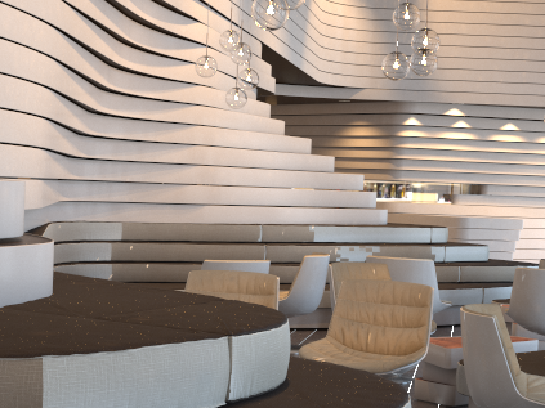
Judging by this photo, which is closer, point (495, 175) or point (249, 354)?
point (249, 354)

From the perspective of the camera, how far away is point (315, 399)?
2.86m

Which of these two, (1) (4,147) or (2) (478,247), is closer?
(1) (4,147)

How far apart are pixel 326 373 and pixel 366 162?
1601cm

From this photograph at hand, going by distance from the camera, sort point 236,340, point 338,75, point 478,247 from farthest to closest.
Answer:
point 338,75 > point 478,247 > point 236,340

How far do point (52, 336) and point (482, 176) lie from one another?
17309mm

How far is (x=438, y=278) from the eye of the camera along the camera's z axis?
37.2 ft

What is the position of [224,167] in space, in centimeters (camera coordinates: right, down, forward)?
(-45, -33, 1058)

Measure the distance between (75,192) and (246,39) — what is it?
337 centimetres

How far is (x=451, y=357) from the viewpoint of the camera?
6657 mm

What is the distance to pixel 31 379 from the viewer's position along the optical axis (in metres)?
2.26

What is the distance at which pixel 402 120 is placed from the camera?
1854 centimetres

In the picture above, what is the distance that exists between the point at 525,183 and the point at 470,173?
931 mm

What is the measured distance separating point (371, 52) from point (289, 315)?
32.9ft

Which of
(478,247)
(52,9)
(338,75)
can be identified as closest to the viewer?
(52,9)

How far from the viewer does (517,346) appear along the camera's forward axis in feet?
23.3

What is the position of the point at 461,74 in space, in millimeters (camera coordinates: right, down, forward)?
(2979, -2044, 18207)

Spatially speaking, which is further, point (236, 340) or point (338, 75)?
point (338, 75)

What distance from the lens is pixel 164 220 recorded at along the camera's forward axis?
10194 millimetres

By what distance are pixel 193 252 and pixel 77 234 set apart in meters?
1.14

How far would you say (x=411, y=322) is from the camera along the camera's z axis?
627cm

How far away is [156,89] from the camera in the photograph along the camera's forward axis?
32.0 ft

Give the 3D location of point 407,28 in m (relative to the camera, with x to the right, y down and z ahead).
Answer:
(0.81, -1.06, 6.96)
